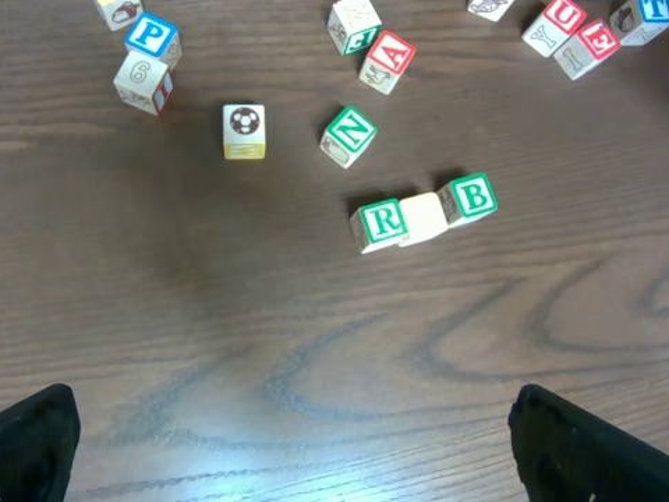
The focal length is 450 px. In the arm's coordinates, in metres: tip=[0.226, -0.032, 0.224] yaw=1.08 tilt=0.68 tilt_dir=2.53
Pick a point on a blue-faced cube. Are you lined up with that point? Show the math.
Blue-faced cube: pixel (152, 39)
Going straight down, the gripper lands at: (255, 370)
Offset right in the image ≈ -0.083 m
Offset up in the image ≈ 0.234 m
Image right, in the arm's axes = (cos(yaw), sin(yaw)) = (cos(1.08), sin(1.08)) = (0.471, 0.882)
Image up, in the arm's axes = (-sin(yaw), cos(yaw)) = (-0.882, 0.471)
Move = offset right × image right + offset up × image up = -0.083 × (0.471, 0.882) + 0.234 × (-0.882, 0.471) = (-0.245, 0.037) m
Goal = tip + move = (0.226, -0.032) + (-0.245, 0.037) = (-0.019, 0.005) m
Length of the move = √((-0.245)² + 0.037²) = 0.248 m
Lined up (within 0.02 m)? 0.248 ≥ 0.02, so no
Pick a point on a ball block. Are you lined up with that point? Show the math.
Ball block: pixel (142, 81)
Going straight down, the gripper lands at: (255, 370)
Offset right in the image ≈ -0.088 m
Offset up in the image ≈ 0.201 m
Image right, in the arm's axes = (cos(yaw), sin(yaw)) = (cos(1.08), sin(1.08)) = (0.471, 0.882)
Image up, in the arm's axes = (-sin(yaw), cos(yaw)) = (-0.882, 0.471)
Move = offset right × image right + offset up × image up = -0.088 × (0.471, 0.882) + 0.201 × (-0.882, 0.471) = (-0.219, 0.017) m
Goal = tip + move = (0.226, -0.032) + (-0.219, 0.017) = (0.007, -0.015) m
Length of the move = √((-0.219)² + 0.017²) = 0.220 m
Lined up (within 0.02 m)? 0.220 ≥ 0.02, so no
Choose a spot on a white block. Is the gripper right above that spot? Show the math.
White block: pixel (421, 207)
Going straight down, the gripper lands at: (255, 370)
Offset right in the image ≈ 0.114 m
Offset up in the image ≈ 0.117 m
Image right, in the arm's axes = (cos(yaw), sin(yaw)) = (cos(1.08), sin(1.08)) = (0.471, 0.882)
Image up, in the arm's axes = (-sin(yaw), cos(yaw)) = (-0.882, 0.471)
Move = offset right × image right + offset up × image up = 0.114 × (0.471, 0.882) + 0.117 × (-0.882, 0.471) = (-0.050, 0.156) m
Goal = tip + move = (0.226, -0.032) + (-0.050, 0.156) = (0.176, 0.124) m
Length of the move = √((-0.050)² + 0.156²) = 0.164 m
Lined up (within 0.02 m)? 0.164 ≥ 0.02, so no
